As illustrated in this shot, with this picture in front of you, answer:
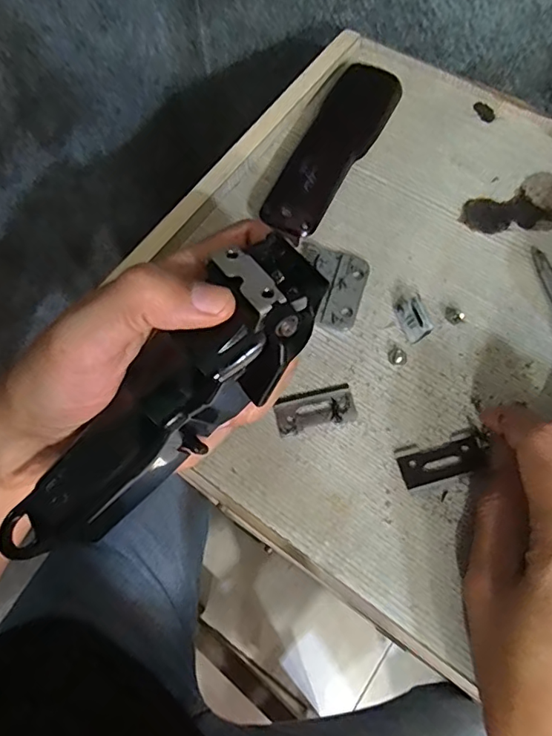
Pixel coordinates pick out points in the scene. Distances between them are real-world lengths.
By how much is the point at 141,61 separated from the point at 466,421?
49.1 centimetres

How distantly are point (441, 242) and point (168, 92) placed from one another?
423mm

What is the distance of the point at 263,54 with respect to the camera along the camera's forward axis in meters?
0.475

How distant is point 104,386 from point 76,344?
0.021m

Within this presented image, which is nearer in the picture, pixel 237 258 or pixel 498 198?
pixel 237 258

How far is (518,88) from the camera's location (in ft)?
1.163

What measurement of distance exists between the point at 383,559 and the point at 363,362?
0.098 m

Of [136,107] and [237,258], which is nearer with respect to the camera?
[237,258]

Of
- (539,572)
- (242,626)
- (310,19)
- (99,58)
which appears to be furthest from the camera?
(242,626)

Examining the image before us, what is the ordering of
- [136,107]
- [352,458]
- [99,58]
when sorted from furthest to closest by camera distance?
1. [136,107]
2. [99,58]
3. [352,458]

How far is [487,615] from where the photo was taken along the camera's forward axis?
200mm

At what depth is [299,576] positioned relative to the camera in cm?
103.8

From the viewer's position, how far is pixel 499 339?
10.79 inches

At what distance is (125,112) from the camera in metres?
0.543

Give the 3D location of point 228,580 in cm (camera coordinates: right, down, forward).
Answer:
(-9.5, 42.8, 104.9)

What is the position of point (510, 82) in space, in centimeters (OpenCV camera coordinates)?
(16.0, -19.4, 35.5)

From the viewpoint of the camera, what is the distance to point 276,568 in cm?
105.0

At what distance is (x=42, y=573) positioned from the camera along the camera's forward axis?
0.558m

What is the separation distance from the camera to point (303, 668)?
3.243 feet

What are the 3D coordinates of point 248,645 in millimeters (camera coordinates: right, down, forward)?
(-54, 538, 1013)

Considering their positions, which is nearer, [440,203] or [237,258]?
[237,258]

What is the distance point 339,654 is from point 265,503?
0.896 metres
